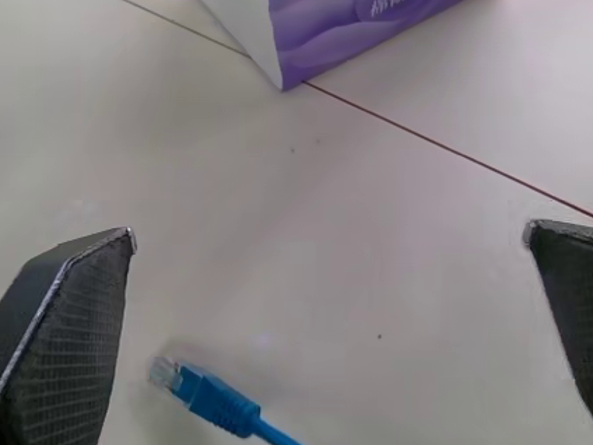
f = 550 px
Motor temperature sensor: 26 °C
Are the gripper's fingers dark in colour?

Yes, they are.

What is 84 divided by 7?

12

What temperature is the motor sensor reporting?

26 °C

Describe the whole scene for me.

Two dark gripper fingers are held open over a pale, smooth surface with a thin dark line running across it. A blue cable with a clear connector lies near the bottom, and part of a purple and white box or packet shows at the top.

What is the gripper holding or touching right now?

Nothing, it looks empty.

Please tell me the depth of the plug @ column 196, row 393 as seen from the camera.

0.165m

